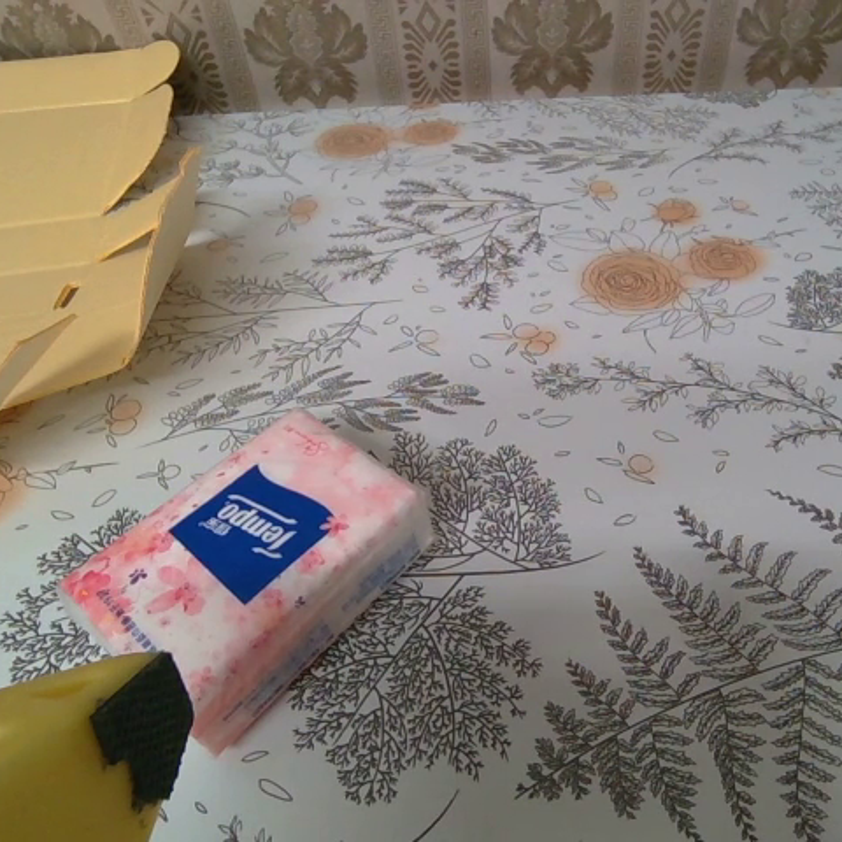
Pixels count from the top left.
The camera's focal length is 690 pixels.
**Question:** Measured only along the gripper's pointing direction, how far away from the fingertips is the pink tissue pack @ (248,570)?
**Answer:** Along the gripper's pointing direction, the pink tissue pack @ (248,570) lies ahead of the fingertips by 6.2 cm.

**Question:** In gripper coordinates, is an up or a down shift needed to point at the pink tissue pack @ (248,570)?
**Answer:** For pointing at the pink tissue pack @ (248,570), the required vertical shift in gripper coordinates is down.

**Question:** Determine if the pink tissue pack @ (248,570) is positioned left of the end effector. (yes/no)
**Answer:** Yes.

